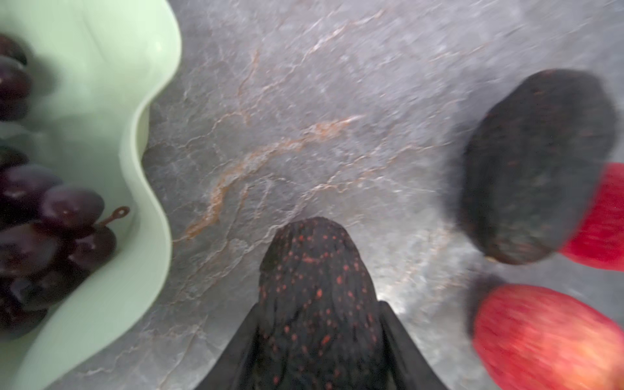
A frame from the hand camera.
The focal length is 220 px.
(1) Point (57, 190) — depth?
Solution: roughly 0.087 m
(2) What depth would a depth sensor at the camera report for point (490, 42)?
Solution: roughly 0.148 m
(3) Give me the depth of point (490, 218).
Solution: roughly 0.104 m
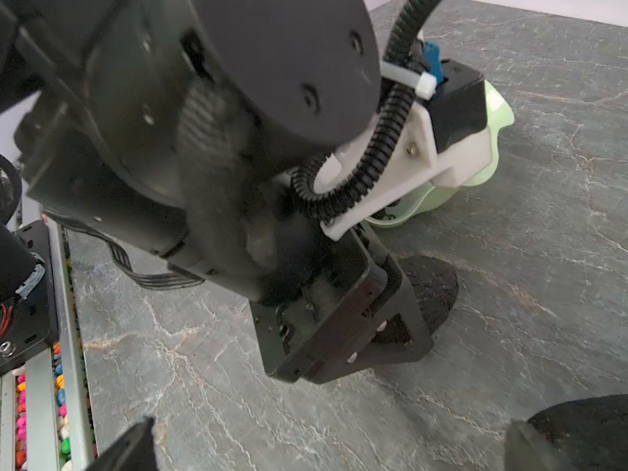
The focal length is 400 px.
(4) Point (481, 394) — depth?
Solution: roughly 0.249 m
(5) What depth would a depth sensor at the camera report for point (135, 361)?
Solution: roughly 0.334 m
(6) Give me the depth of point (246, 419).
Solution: roughly 0.278 m
